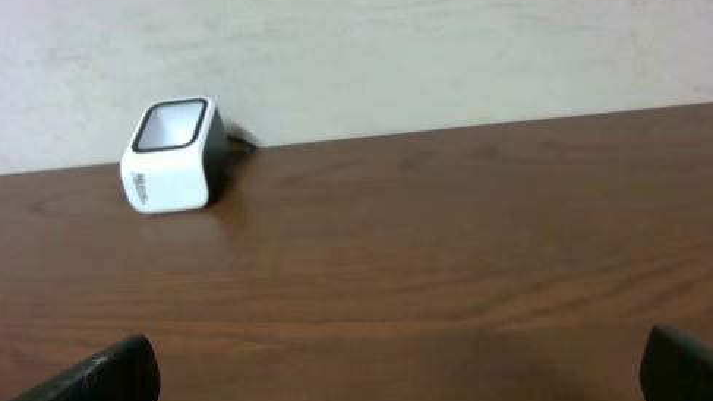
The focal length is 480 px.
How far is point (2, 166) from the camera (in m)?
0.631
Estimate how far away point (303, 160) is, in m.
0.566
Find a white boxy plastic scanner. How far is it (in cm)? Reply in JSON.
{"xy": [173, 160], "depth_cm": 46.8}
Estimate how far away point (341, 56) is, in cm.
55.3
